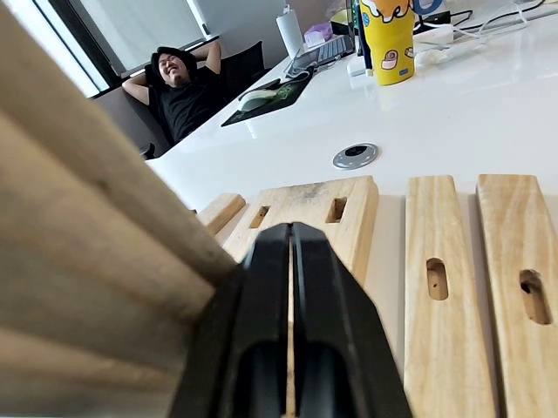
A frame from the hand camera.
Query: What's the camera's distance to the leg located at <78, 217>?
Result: About 0.056 m.
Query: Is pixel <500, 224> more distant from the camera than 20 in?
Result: No.
